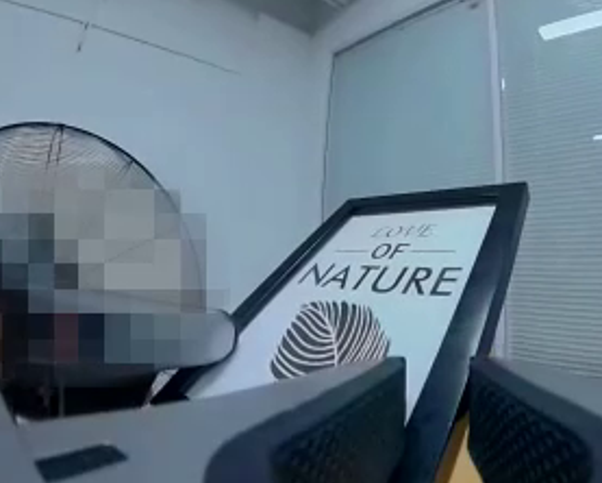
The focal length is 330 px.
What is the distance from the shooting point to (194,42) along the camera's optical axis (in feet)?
5.890

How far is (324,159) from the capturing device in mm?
1995

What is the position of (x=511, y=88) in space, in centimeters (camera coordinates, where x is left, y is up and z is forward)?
(-78.6, 60.0, 99.8)

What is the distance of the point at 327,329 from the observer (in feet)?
0.503

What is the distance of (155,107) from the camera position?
1716 mm

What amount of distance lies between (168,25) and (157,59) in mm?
228

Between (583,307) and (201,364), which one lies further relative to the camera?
(583,307)

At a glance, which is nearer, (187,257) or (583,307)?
(583,307)

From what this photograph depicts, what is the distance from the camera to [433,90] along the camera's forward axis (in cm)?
132.7

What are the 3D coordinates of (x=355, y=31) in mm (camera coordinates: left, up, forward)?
(-260, 1311, 1821)

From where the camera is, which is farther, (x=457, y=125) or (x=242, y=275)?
(x=242, y=275)

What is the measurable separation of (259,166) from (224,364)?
1897 mm

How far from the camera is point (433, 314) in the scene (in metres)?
0.125

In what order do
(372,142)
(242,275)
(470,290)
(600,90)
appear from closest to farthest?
(470,290), (600,90), (372,142), (242,275)

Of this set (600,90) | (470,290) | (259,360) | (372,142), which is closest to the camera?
(470,290)

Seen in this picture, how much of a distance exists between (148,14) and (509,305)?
7.549 ft

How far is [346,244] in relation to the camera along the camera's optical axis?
0.181 meters

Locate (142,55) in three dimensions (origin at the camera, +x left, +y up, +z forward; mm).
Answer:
(914, 932, 1663)

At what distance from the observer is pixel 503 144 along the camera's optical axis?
104.0cm

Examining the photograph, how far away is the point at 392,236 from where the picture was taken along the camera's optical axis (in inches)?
6.47

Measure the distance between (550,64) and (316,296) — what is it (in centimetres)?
130.6

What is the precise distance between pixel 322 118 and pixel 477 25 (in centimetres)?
111.6

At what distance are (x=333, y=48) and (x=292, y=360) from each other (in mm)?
2242
